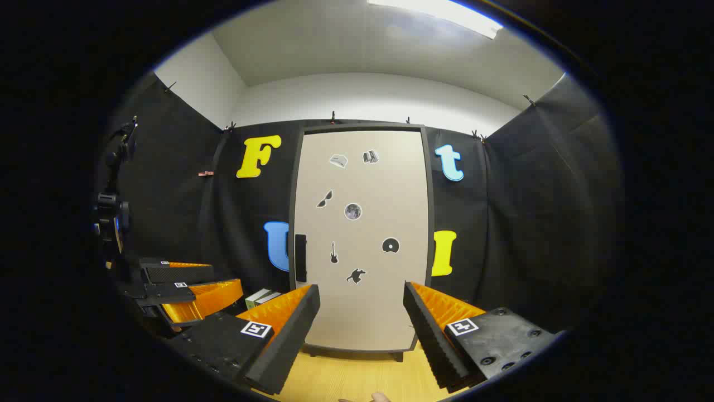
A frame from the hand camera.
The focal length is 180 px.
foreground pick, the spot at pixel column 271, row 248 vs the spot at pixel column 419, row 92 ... spot at pixel column 271, row 248
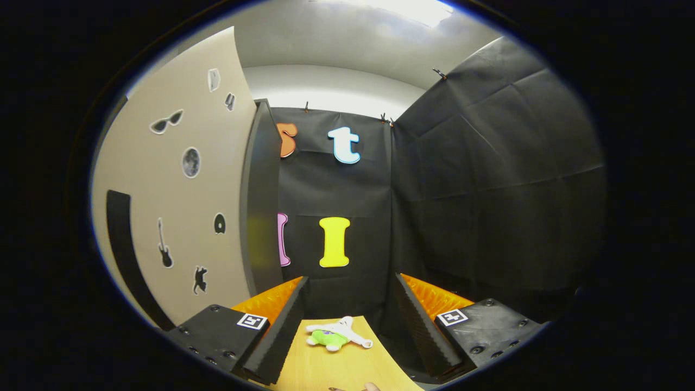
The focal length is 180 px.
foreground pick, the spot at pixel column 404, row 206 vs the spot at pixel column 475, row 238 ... spot at pixel column 475, row 238
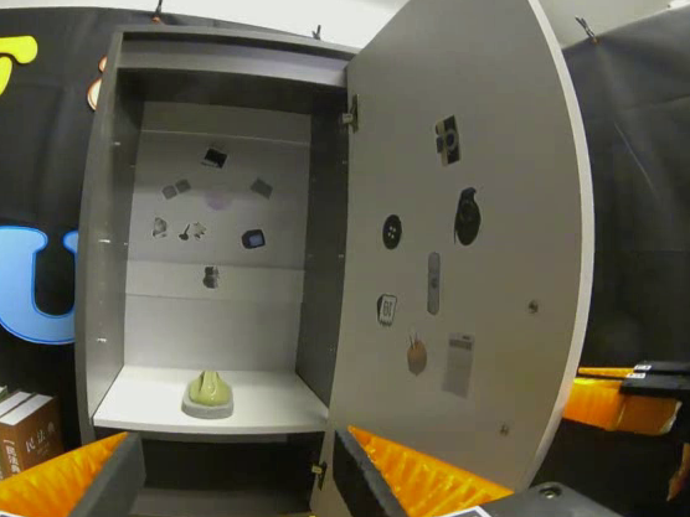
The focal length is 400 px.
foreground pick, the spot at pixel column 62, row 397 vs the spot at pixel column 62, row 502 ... spot at pixel column 62, row 502
